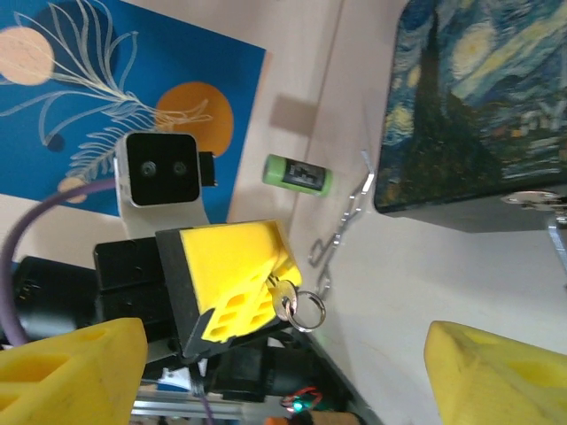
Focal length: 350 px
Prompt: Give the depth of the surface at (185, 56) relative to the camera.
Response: 71.3 cm

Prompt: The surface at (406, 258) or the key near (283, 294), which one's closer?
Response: the key near (283, 294)

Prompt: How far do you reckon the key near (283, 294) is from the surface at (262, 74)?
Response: 70.9 cm

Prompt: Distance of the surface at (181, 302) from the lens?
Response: 14.6 cm

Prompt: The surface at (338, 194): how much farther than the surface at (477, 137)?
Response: 36.3 cm

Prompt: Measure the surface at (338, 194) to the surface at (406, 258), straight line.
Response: 21.1 cm

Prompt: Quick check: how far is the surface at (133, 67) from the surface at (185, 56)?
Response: 10.6 cm

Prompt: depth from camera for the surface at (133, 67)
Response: 68.9 cm

